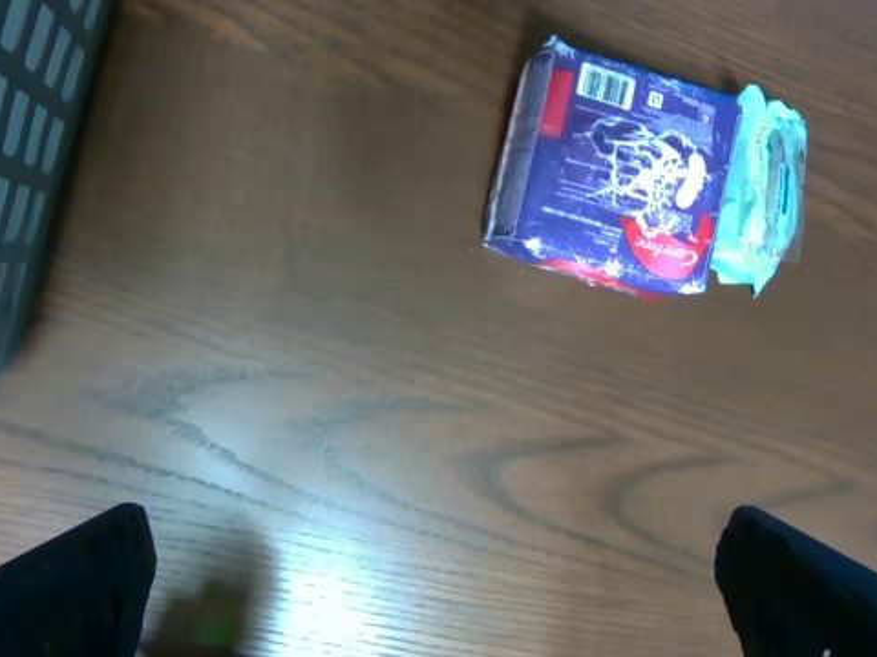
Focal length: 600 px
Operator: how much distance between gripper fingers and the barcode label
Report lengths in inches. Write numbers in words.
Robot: Twelve inches
